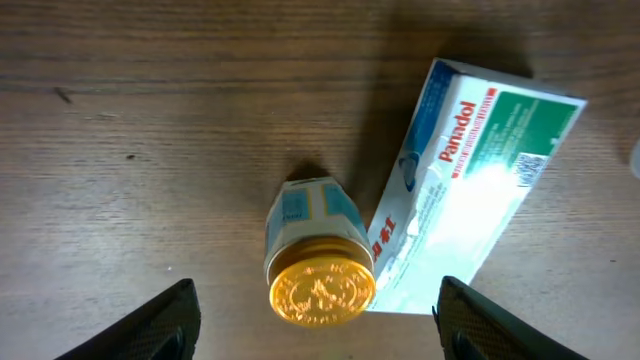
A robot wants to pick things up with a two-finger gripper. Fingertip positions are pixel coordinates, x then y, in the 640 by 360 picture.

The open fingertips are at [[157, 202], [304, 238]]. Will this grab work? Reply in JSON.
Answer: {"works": false, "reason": "finger_hits_object"}

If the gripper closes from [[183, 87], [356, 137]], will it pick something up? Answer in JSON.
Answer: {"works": false, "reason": "misses"}

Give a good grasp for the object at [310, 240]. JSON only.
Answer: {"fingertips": [[241, 242], [385, 224]]}

